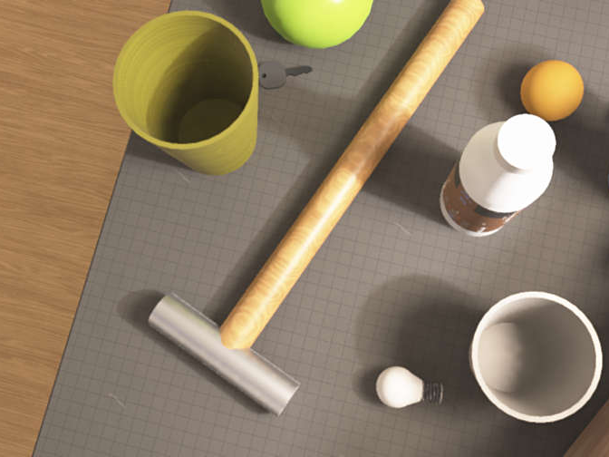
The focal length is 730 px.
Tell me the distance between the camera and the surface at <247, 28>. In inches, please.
Roughly 22.1 inches.
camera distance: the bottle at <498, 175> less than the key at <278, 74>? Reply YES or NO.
YES
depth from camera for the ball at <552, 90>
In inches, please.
About 19.6 inches from the camera.
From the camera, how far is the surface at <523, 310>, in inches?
The depth is 18.6 inches.
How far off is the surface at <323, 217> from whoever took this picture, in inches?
19.9 inches or so.
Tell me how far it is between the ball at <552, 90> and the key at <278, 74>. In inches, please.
Roughly 7.8 inches in a straight line.
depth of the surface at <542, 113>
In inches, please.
Its depth is about 20.1 inches.
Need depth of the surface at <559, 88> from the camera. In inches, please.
Estimated at 19.6 inches.
